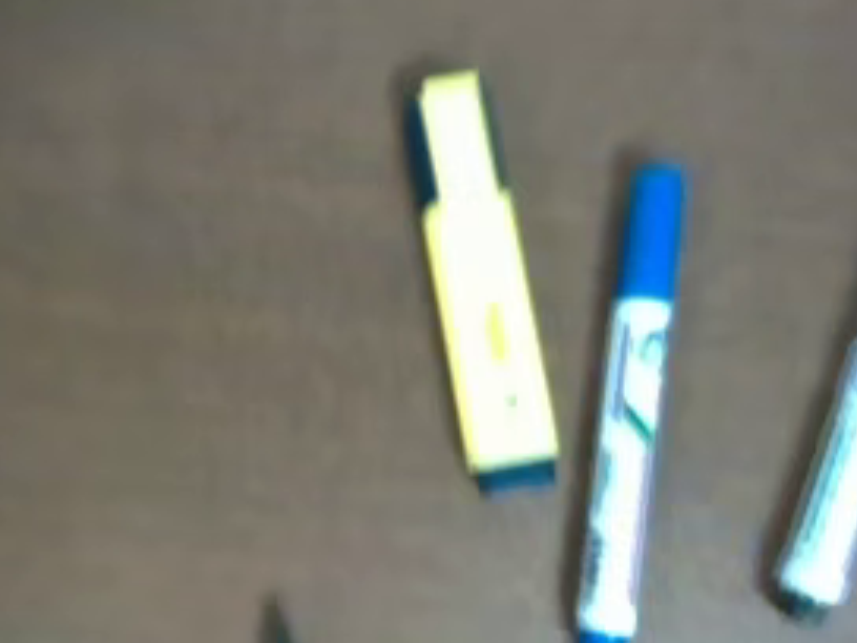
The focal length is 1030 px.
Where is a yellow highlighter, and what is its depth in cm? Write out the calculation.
Location: (458, 171)
Endpoints: (442, 73), (517, 485)
Apparent span = √((517 − 442)² + (485 − 73)²) = 419 px
Real span ≈ 11.8 cm
Distance = focal length × real span / apparent span = 1030 × 11.8 / 419 = 29.0 cm
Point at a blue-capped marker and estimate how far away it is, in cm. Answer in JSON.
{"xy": [641, 319], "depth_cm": 28.7}
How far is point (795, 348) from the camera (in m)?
0.303
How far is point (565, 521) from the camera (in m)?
0.300
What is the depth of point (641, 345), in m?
0.287
